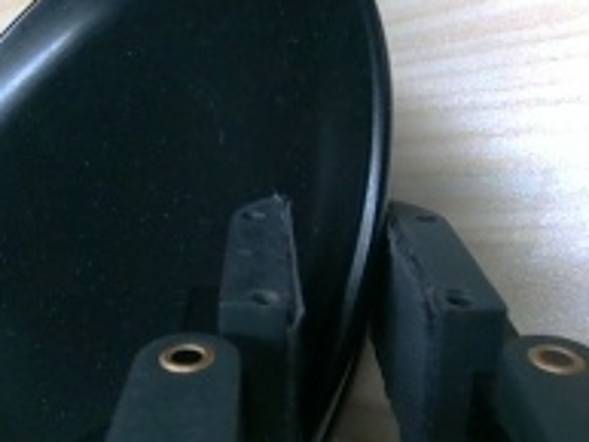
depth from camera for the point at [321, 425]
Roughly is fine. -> It's 9 centimetres away.
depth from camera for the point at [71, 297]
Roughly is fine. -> It's 19 centimetres away.
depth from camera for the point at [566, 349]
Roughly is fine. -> It's 7 centimetres away.
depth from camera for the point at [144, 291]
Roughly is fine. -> It's 17 centimetres away.
